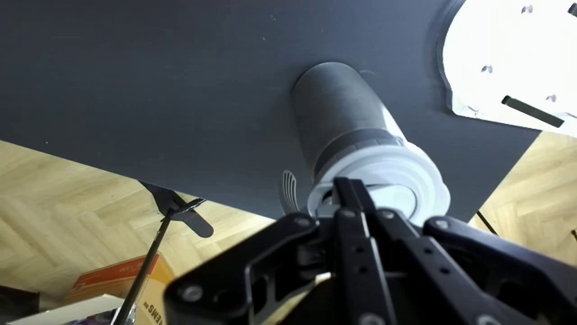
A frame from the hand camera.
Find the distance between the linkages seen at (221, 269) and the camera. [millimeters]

94

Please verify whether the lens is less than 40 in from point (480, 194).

yes

